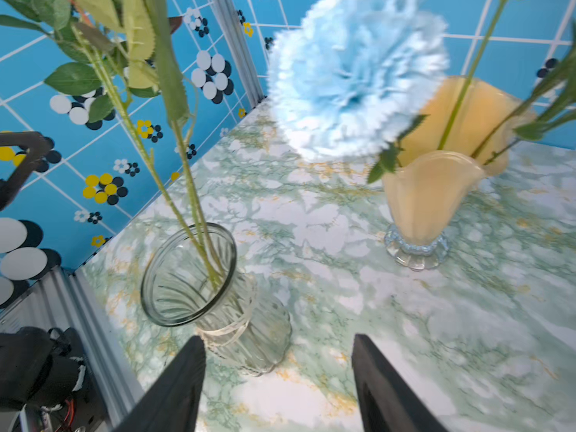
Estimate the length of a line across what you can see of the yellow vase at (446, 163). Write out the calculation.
Actual size: about 24.6 cm
Endpoints: (390, 254), (495, 87)
Size in pixels = sqrt((495 - 390)^2 + (254 - 87)^2) = 197 px
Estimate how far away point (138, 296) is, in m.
0.50
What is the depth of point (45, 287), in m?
0.60
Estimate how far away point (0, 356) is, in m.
0.35
